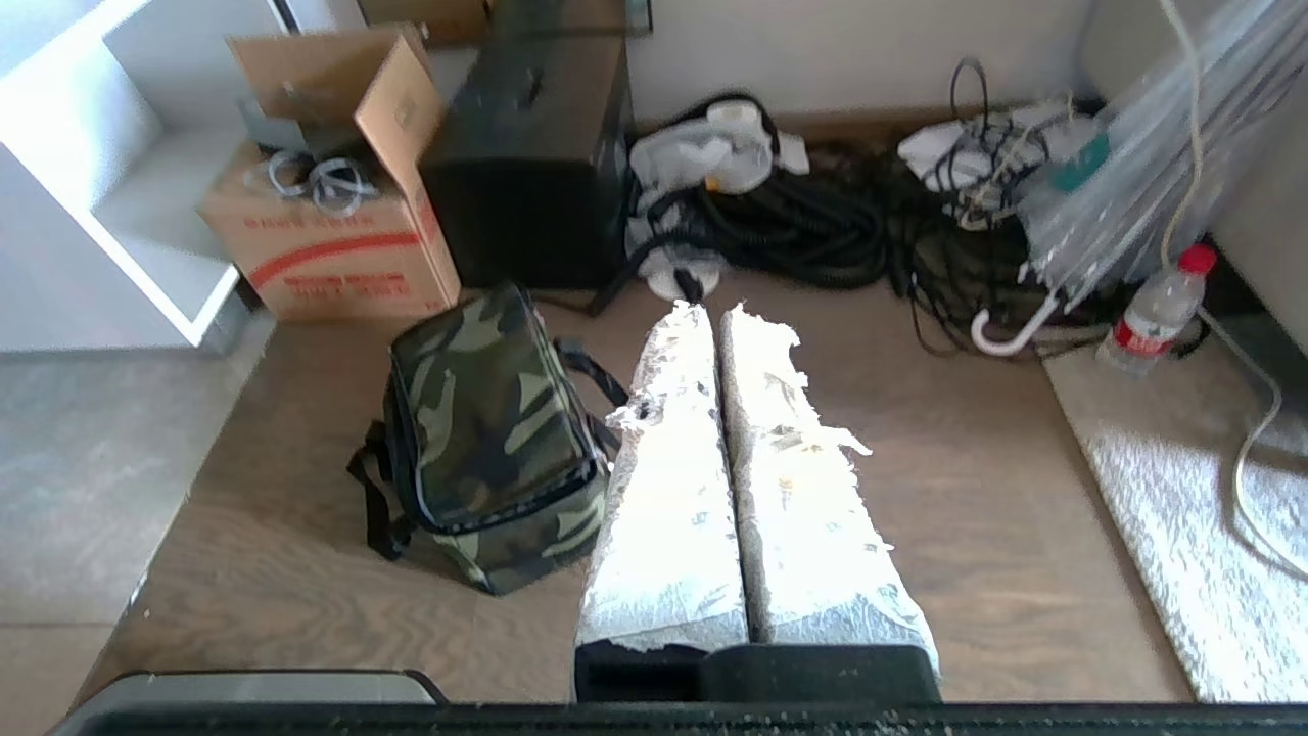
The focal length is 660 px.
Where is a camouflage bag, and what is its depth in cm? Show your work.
Pixel: (486, 434)
Opposite edges: (452, 558), (537, 313)
Apparent size = sqrt((537 - 452)^2 + (558 - 313)^2) = 259 px
Real size: about 30.4 cm
Distance from the camera = focal length * real size / apparent size = 660 * 30.4 / 259 = 77.5 cm
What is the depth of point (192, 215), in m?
1.093
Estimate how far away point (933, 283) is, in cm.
101.9
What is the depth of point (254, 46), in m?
0.982
